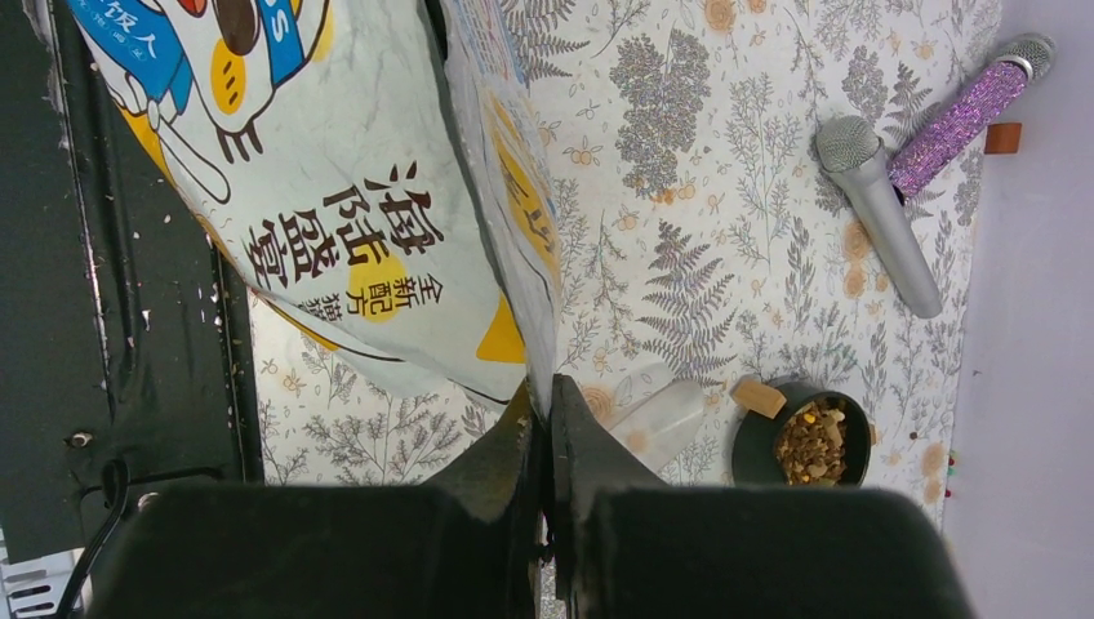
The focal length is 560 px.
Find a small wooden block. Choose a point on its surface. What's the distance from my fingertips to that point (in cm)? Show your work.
Where the fingertips would meet: at (549, 384), depth ≈ 14.9 cm
Small wooden block: at (761, 399), depth ≈ 46.8 cm
Forward = object depth - fingertip depth = 46.8 - 14.9 = 31.9 cm
Right of the fingertips ≈ 17.7 cm
Down from the fingertips ≈ 5.2 cm
Straight-line distance = sqrt(forward^2 + right^2 + down^2) = sqrt(31.9^2 + 17.7^2 + 5.2^2) = 36.9 cm
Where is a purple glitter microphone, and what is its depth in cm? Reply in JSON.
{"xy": [1019, 65], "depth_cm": 52.8}
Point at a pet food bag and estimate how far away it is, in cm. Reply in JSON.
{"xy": [290, 110], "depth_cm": 16.6}
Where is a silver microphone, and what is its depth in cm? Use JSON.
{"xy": [849, 142], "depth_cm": 46.2}
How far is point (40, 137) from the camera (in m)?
0.291
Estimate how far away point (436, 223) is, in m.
0.162
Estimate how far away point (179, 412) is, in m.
0.336
